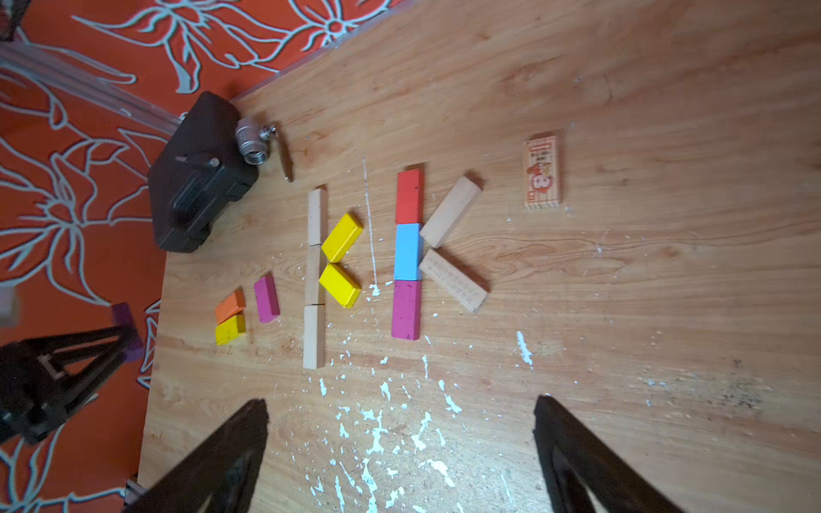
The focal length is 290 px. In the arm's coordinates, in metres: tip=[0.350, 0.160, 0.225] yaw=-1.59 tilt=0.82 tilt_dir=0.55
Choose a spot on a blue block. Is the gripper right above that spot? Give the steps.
Blue block: at (409, 241)
Spot straight below the gripper: (515, 349)
Gap right in the image ≈ -0.104 m
Gap up in the image ≈ 0.106 m
Image right, in the arm's axes = (cos(yaw), sin(yaw)) = (cos(-1.59), sin(-1.59)) = (-0.019, -1.000)
Image up, in the arm's axes = (-sin(yaw), cos(yaw)) = (1.000, -0.019)
Move = gap right × image right + gap up × image up = -0.104 × (-0.019, -1.000) + 0.106 × (1.000, -0.019) = (0.108, 0.102) m
Target = tip + move = (0.350, 0.160) + (0.108, 0.102) = (0.458, 0.262) m
Distance to move = √(0.108² + 0.102²) = 0.149 m
Lined up (within 0.02 m)? 0.149 ≥ 0.02, so no
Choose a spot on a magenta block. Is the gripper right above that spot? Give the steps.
Magenta block: at (406, 289)
Spot straight below the gripper: (515, 349)
Gap right in the image ≈ -0.108 m
Gap up in the image ≈ 0.055 m
Image right, in the arm's axes = (cos(yaw), sin(yaw)) = (cos(-1.59), sin(-1.59)) = (-0.019, -1.000)
Image up, in the arm's axes = (-sin(yaw), cos(yaw)) = (1.000, -0.019)
Move = gap right × image right + gap up × image up = -0.108 × (-0.019, -1.000) + 0.055 × (1.000, -0.019) = (0.057, 0.107) m
Target = tip + move = (0.350, 0.160) + (0.057, 0.107) = (0.407, 0.267) m
Distance to move = √(0.057² + 0.107²) = 0.121 m
Lined up (within 0.02 m)? 0.121 ≥ 0.02, so no
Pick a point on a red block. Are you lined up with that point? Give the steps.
Red block: at (411, 178)
Spot straight below the gripper: (515, 349)
Gap right in the image ≈ -0.099 m
Gap up in the image ≈ 0.175 m
Image right, in the arm's axes = (cos(yaw), sin(yaw)) = (cos(-1.59), sin(-1.59)) = (-0.019, -1.000)
Image up, in the arm's axes = (-sin(yaw), cos(yaw)) = (1.000, -0.019)
Move = gap right × image right + gap up × image up = -0.099 × (-0.019, -1.000) + 0.175 × (1.000, -0.019) = (0.177, 0.096) m
Target = tip + move = (0.350, 0.160) + (0.177, 0.096) = (0.527, 0.256) m
Distance to move = √(0.177² + 0.096²) = 0.201 m
Lined up (within 0.02 m)? 0.201 ≥ 0.02, so no
